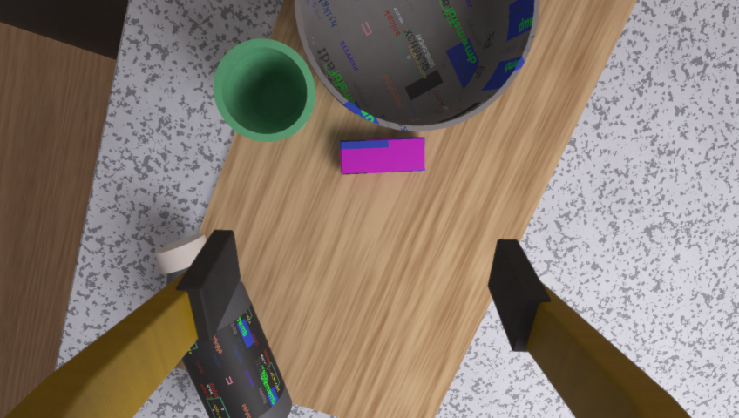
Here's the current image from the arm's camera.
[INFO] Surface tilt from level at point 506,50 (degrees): 86
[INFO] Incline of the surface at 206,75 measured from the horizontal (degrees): 0
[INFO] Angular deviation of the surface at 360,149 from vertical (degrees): 90
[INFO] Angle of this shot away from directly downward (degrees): 12
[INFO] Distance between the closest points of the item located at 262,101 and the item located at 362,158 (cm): 2.6
